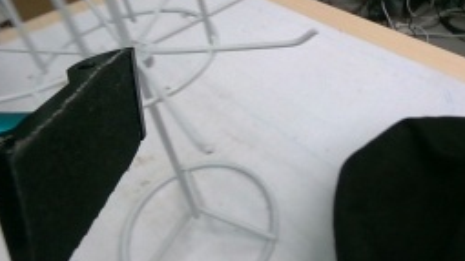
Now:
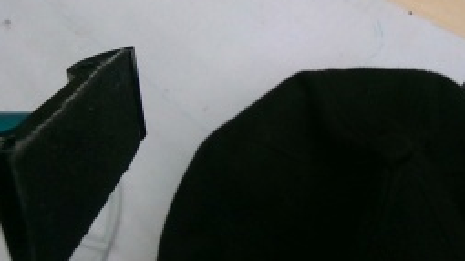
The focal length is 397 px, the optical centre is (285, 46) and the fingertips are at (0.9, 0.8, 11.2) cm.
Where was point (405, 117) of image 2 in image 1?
out of view
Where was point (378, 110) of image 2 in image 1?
out of view
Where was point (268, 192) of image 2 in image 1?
[400, 189]
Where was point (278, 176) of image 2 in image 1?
[404, 179]
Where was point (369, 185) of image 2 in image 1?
out of view
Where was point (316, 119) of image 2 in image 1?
[424, 145]
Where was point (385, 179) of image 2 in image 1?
out of view
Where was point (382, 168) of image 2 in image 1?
out of view
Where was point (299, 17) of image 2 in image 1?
[387, 88]
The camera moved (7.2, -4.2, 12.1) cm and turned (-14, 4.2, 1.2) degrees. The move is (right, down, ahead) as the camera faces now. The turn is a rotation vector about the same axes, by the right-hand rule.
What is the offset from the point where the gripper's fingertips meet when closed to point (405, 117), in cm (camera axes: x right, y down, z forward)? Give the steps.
In image 1: out of view, so can't triangulate
Estimated depth ~ 21.3 cm
Right of the camera = (x - centre x) * depth / focal length = (405 - 285) * 21.3 / 397 = 6.4 cm
Down from the camera = (y - centre y) * depth / focal length = (117 - 46) * 21.3 / 397 = 3.8 cm
Offset = (right, down, depth) - fingertips = (6.4, 3.8, 21.3) - (0.9, 0.8, 11.2) = (5.5, 3.0, 10.1) cm
Would closing now pinch that exact spot? no
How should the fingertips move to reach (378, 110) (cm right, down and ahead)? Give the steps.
In image 1: out of view, so can't triangulate
Estimated depth ~ 21.7 cm
Right of the camera = (x - centre x) * depth / focal length = (378 - 285) * 21.7 / 397 = 5.1 cm
Down from the camera = (y - centre y) * depth / focal length = (110 - 46) * 21.7 / 397 = 3.5 cm
Offset = (right, down, depth) - fingertips = (5.1, 3.5, 21.7) - (0.9, 0.8, 11.2) = (4.2, 2.7, 10.5) cm
Would closing now pinch that exact spot? no
